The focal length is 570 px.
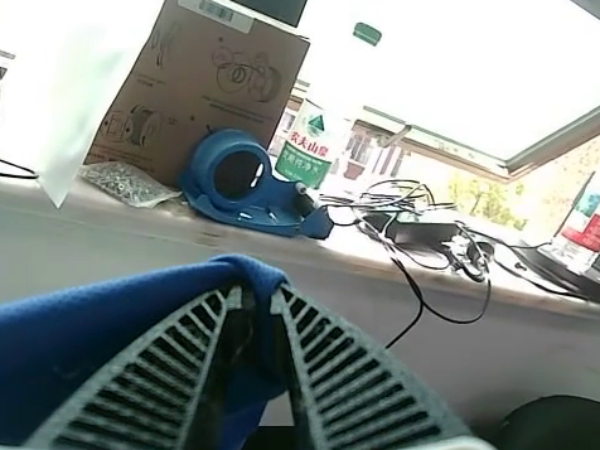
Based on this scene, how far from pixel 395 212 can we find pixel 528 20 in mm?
481

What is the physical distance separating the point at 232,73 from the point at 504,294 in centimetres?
47.1

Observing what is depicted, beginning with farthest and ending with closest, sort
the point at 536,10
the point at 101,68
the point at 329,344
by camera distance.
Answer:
the point at 536,10
the point at 101,68
the point at 329,344

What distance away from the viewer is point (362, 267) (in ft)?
2.183

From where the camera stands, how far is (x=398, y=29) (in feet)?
3.017

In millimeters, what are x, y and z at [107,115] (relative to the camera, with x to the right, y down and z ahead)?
(-186, -106, 544)

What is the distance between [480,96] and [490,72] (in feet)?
0.157

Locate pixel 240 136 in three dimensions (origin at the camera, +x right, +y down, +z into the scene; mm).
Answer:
(-61, -90, 576)

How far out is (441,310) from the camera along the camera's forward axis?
75.5 centimetres

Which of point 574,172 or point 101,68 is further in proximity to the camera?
point 574,172

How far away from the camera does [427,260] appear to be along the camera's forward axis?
73.9 centimetres

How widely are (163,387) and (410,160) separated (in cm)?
108.7

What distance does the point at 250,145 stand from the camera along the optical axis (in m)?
0.575

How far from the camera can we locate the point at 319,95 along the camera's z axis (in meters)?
0.686

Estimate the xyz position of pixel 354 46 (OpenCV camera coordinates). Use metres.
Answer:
(0.068, -0.221, 0.700)

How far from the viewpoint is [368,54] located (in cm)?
70.8

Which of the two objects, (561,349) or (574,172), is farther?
(574,172)

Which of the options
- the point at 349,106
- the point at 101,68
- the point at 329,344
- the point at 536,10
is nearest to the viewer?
the point at 329,344

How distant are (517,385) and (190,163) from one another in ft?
2.051

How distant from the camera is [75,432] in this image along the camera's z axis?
0.278 feet

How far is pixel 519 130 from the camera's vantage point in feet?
3.813

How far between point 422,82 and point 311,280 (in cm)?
52.1

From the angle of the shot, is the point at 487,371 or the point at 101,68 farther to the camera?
the point at 487,371
